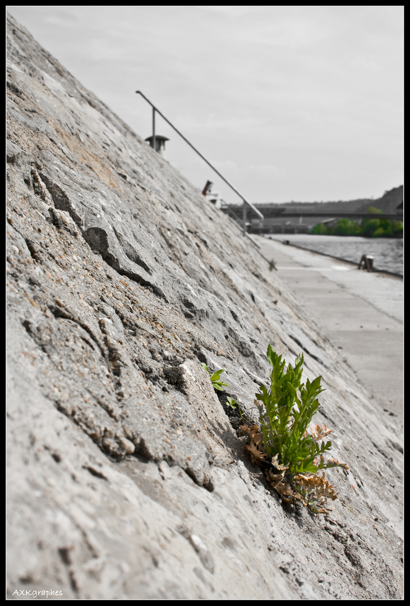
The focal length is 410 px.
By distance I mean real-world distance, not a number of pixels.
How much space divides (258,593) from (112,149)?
4667 mm

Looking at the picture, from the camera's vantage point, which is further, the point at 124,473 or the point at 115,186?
the point at 115,186

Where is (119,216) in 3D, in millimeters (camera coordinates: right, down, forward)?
(-674, -685, 3205)

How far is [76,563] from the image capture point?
111 centimetres

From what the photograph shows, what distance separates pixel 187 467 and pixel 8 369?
86 centimetres

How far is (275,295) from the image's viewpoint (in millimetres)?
6793

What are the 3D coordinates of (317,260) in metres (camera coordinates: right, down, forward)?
(7.25, -2.77, 26.20)

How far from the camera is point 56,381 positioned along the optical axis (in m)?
1.60

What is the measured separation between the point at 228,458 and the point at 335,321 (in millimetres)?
8962

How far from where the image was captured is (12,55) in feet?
13.6

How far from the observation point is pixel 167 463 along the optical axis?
5.72 feet

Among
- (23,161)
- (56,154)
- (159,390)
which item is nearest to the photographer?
(159,390)

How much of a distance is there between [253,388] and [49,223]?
5.70ft

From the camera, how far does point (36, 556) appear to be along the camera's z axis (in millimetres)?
1069

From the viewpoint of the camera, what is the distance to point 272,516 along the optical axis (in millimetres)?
2004

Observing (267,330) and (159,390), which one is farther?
(267,330)

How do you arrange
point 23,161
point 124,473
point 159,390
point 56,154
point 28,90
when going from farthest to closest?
point 28,90 → point 56,154 → point 23,161 → point 159,390 → point 124,473

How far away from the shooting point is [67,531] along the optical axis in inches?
45.3

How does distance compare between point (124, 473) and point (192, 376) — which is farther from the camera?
point (192, 376)

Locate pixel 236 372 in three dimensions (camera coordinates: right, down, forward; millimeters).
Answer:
(228, 493, 2887)

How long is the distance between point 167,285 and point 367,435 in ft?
8.23

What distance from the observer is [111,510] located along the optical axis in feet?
4.27

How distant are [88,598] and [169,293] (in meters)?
2.12
